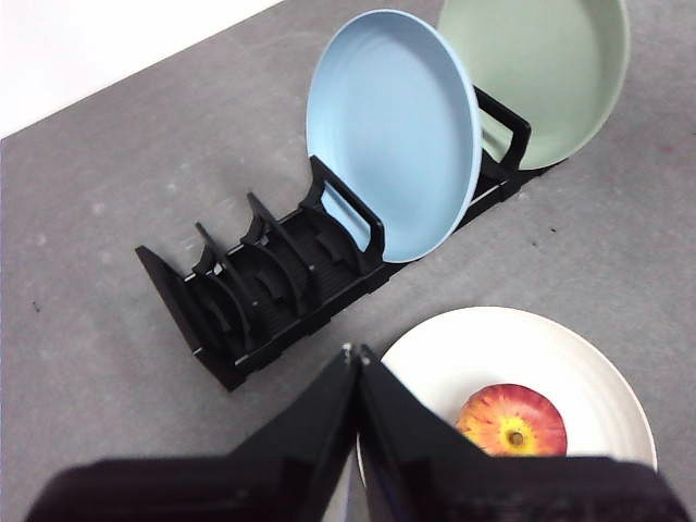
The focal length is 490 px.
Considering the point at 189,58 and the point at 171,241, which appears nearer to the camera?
the point at 171,241

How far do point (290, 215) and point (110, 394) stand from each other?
222 mm

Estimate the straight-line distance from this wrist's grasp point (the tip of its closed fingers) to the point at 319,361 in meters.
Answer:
0.30

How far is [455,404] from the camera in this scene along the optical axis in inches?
15.11

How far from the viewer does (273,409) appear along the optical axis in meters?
0.40

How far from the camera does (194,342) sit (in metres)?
0.35

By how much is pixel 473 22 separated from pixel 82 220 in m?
0.45

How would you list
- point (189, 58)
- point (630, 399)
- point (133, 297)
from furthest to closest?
point (189, 58) → point (133, 297) → point (630, 399)

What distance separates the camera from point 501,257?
45.4 cm

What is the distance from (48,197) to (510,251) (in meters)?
0.50

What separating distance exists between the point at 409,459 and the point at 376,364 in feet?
0.14

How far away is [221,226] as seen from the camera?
1.672 ft

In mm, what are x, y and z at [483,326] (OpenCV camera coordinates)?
(102, 52, 398)

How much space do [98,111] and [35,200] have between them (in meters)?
0.15

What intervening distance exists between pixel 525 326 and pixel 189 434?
28.1 centimetres

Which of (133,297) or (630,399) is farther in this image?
(133,297)

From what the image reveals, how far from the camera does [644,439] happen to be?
13.33 inches

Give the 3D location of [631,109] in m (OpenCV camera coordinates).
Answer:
(0.295, -0.164, 0.533)

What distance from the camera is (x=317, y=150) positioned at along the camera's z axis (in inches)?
18.47

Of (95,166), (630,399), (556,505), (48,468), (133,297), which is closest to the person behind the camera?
(556,505)

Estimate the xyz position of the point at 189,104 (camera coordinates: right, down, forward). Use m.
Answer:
(-0.209, -0.197, 0.621)

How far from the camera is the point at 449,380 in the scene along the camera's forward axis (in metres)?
0.39

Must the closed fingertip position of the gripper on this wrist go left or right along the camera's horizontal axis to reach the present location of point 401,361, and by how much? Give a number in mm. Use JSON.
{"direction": "right", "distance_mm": 35}

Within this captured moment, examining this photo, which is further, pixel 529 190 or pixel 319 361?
pixel 529 190

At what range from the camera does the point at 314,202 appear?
0.47 meters

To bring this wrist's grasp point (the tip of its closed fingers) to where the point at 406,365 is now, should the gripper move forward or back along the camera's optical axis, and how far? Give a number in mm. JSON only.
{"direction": "forward", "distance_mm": 268}

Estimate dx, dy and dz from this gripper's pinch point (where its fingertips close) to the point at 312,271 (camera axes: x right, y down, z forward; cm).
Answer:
(-3.5, -2.2, 26.0)
